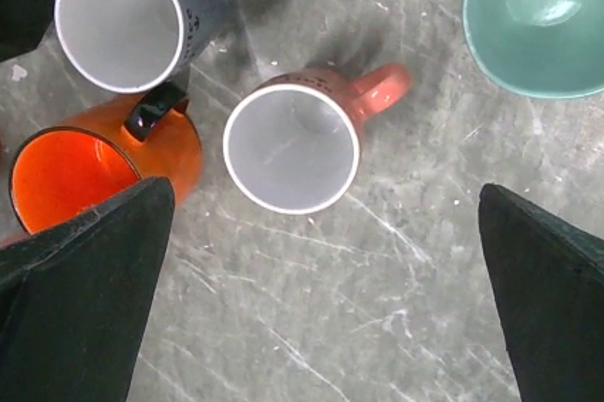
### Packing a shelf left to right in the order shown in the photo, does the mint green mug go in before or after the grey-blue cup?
After

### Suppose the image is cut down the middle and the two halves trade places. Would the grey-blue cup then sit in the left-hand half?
No

